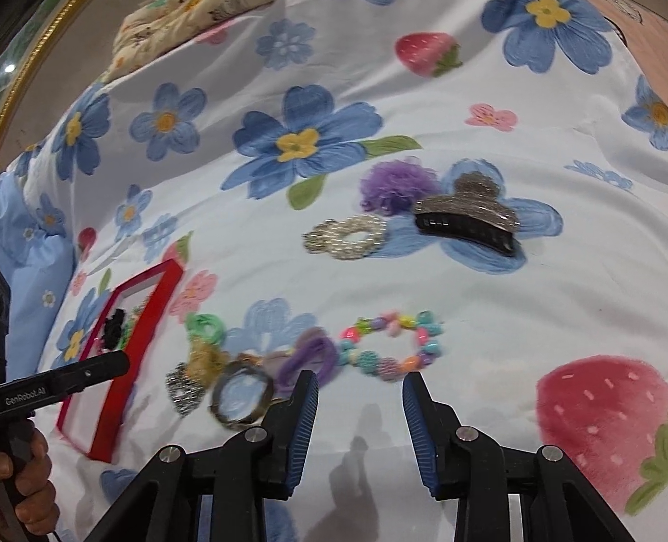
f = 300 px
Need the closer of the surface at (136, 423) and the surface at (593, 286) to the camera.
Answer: surface at (593, 286)
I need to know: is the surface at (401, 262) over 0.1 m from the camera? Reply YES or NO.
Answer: YES.
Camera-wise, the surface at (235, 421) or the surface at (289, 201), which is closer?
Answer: surface at (235, 421)
